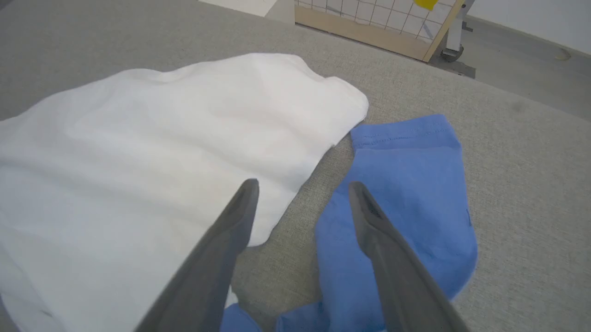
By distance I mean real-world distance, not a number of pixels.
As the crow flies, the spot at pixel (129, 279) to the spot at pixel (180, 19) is 29.6 cm.
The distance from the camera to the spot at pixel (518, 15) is 65.3 cm.
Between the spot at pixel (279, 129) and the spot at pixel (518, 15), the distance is 94.1 cm.
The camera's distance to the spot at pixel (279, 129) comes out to 20.0 cm.
